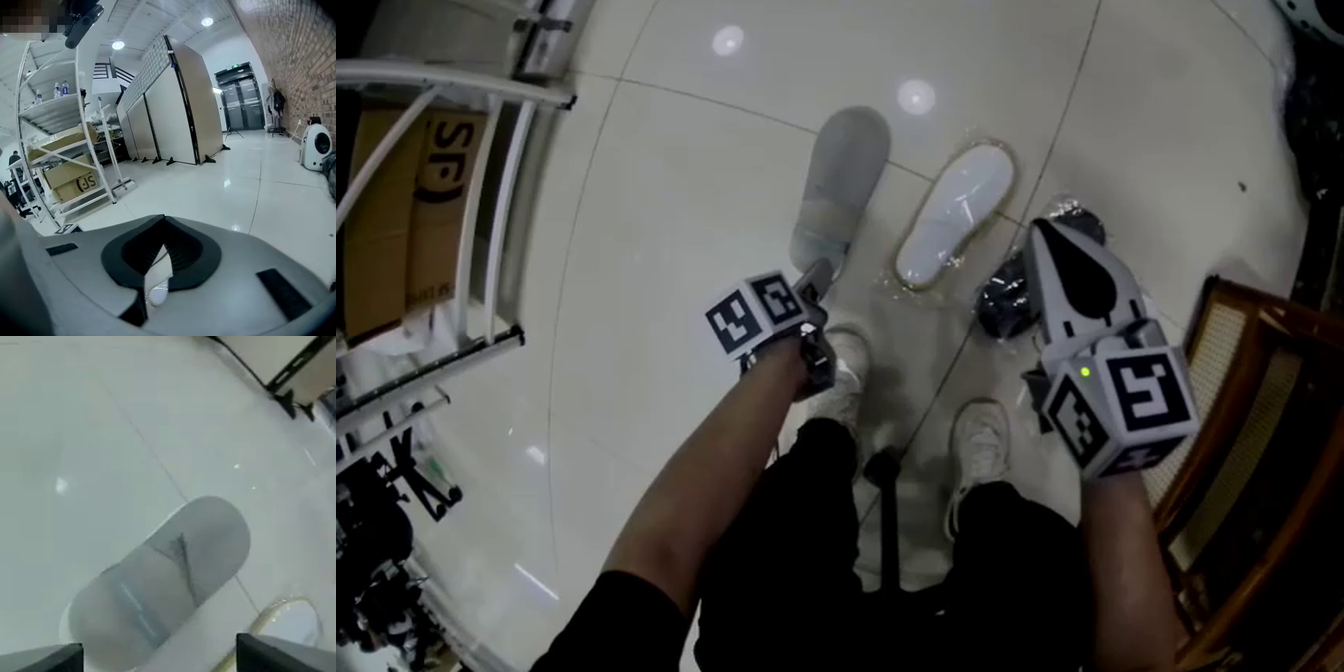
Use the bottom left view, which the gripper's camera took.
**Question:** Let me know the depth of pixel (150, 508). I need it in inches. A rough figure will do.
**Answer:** 11

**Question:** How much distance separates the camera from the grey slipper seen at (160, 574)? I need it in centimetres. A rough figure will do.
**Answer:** 24

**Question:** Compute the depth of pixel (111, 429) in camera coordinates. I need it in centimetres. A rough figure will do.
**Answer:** 32

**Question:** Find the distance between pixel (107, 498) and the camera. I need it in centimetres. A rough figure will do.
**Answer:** 26

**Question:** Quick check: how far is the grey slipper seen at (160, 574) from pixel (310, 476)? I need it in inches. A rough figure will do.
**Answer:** 31

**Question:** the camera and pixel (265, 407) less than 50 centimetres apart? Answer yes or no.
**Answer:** no

